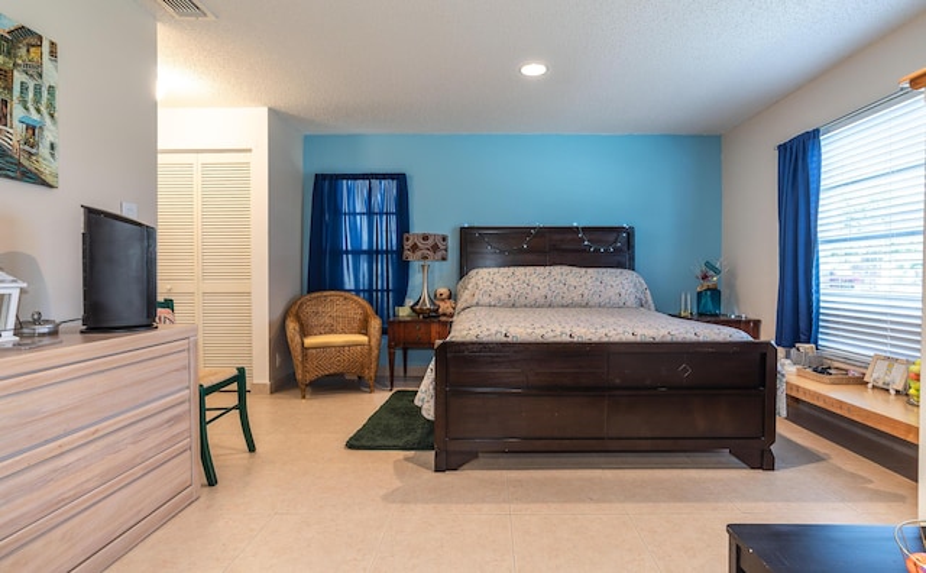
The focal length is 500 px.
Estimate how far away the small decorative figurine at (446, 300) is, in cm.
472.7
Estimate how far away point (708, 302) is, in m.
4.621
